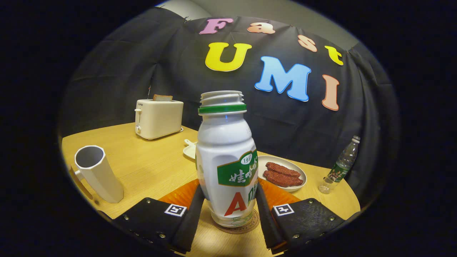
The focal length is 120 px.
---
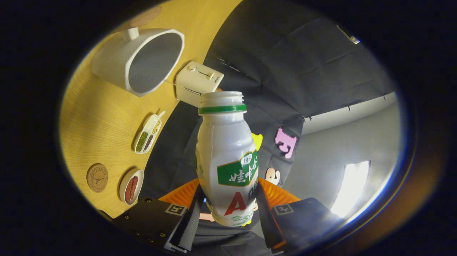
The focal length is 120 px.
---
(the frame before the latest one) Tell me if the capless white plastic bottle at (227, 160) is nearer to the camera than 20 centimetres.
yes
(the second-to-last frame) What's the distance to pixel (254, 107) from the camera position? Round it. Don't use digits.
sixty-eight centimetres
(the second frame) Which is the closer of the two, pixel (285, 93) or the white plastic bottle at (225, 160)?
the white plastic bottle at (225, 160)
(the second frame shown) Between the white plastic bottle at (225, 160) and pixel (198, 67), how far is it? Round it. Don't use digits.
fifty-three centimetres
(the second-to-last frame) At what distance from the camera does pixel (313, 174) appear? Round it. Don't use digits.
thirty-seven centimetres
